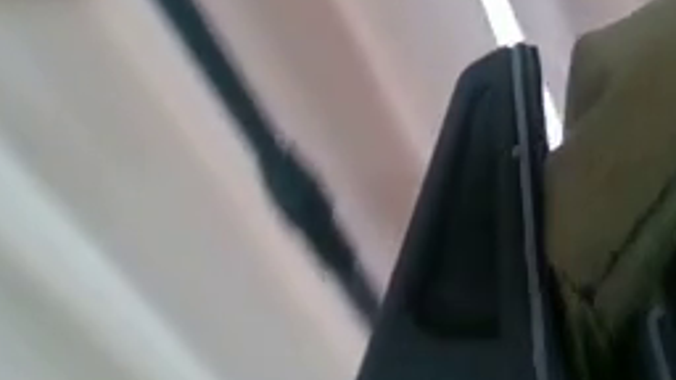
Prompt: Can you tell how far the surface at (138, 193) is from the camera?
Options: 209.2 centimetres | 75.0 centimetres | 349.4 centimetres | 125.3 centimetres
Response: 75.0 centimetres

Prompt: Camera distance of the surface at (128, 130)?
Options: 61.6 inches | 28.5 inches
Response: 28.5 inches

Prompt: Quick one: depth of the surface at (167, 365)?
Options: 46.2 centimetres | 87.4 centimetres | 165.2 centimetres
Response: 87.4 centimetres

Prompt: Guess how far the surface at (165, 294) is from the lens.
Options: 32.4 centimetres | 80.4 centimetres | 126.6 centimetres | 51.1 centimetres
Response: 80.4 centimetres

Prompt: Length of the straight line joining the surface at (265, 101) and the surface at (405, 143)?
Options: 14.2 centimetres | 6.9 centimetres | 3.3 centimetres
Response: 14.2 centimetres

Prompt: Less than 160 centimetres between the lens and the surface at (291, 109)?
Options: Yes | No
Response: Yes

